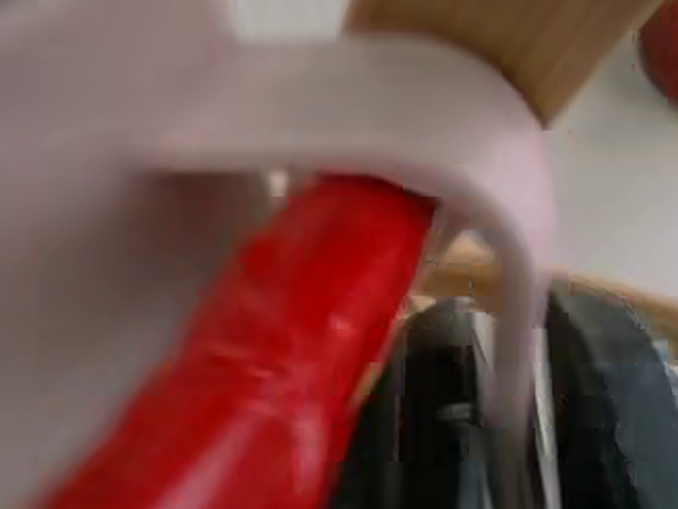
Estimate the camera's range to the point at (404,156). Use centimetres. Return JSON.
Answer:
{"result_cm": 6.7}
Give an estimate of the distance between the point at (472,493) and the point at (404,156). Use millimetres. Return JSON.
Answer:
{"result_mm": 27}
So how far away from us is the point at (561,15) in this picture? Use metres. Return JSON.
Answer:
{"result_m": 0.079}
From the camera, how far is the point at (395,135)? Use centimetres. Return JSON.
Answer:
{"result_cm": 6.9}
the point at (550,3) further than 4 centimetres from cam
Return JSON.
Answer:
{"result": true}
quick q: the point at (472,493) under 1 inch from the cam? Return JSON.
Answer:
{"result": false}
